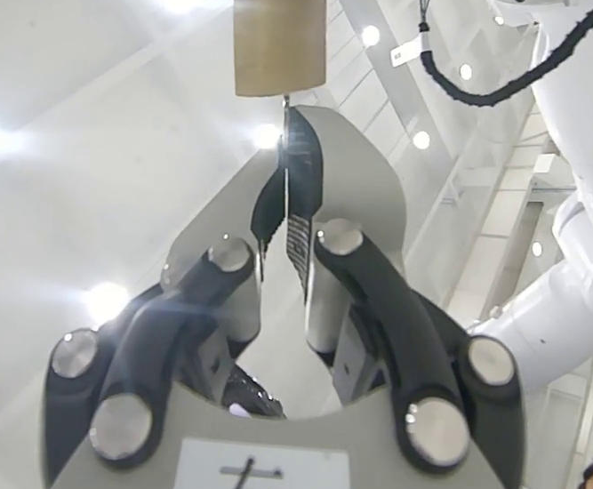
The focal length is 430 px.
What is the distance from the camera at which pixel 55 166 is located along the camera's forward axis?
4.563 meters

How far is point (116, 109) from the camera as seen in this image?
4743 millimetres

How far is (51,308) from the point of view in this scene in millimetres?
4994

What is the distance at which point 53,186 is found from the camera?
460.8 cm

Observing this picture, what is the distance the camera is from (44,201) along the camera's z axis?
460.9 centimetres

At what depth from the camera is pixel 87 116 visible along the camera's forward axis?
4588 mm

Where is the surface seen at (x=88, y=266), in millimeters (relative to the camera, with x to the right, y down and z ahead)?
(-2479, 278, 5085)

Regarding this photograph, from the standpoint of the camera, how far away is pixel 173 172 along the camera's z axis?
5.369 m

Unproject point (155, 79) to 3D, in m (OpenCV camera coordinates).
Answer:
(-1.750, -2.036, 4.911)

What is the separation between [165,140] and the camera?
5.191m

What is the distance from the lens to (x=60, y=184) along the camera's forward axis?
4.642 m
